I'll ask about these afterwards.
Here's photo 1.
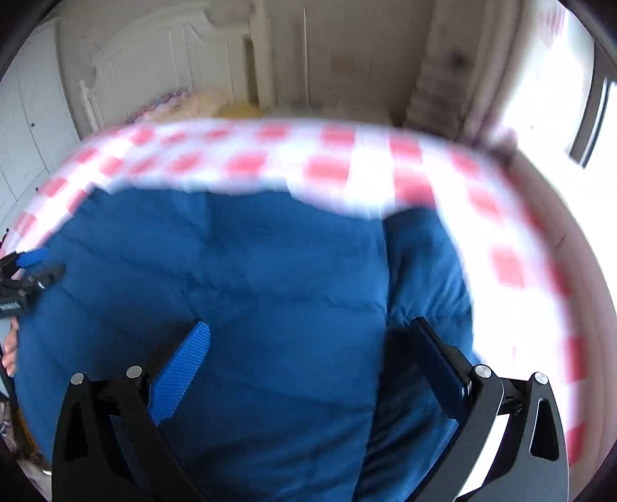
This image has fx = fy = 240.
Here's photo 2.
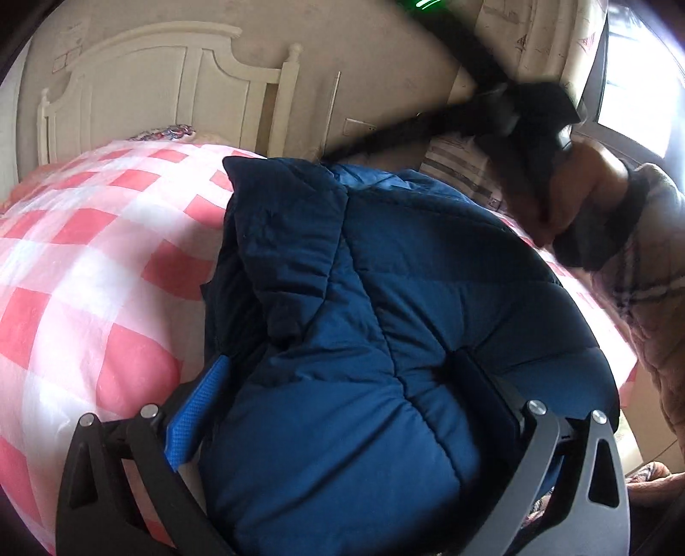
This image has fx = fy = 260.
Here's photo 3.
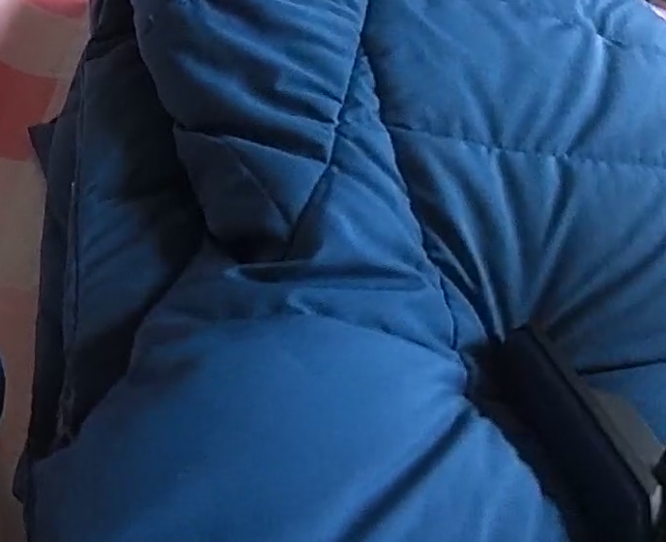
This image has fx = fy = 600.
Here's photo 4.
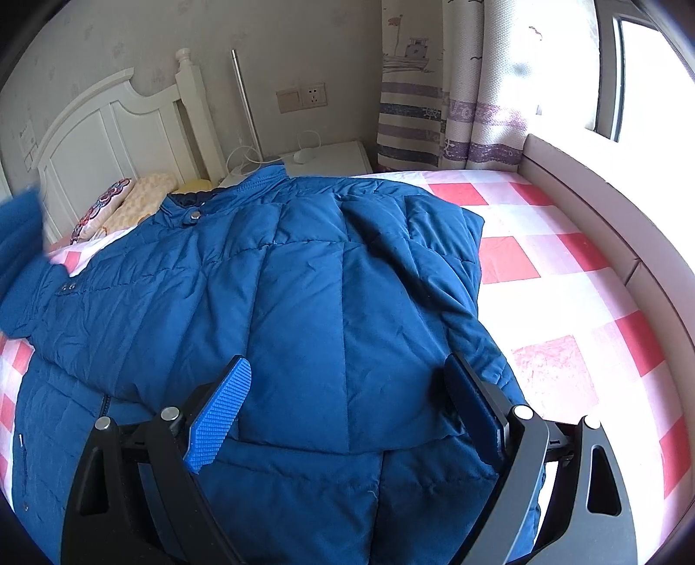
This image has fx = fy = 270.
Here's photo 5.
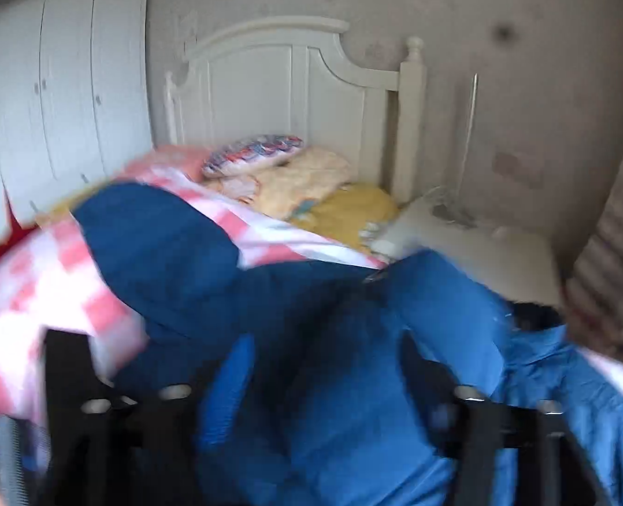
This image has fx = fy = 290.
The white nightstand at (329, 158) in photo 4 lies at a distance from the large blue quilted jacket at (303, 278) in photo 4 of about 0.754 m.
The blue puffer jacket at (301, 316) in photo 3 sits 0.095 m from the camera.
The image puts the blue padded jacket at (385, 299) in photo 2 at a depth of 0.118 m.
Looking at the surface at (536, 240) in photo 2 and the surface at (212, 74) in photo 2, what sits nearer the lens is the surface at (536, 240) in photo 2.
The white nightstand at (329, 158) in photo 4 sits 0.787 m from the camera.
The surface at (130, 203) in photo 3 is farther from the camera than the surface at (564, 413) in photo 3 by 0.021 m.
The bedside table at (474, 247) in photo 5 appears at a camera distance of 0.666 m.
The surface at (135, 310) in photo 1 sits 0.116 m from the camera.
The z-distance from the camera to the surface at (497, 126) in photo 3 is 0.130 m.
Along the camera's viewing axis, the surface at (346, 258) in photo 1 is 0.138 m out.
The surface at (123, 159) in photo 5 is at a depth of 1.687 m.
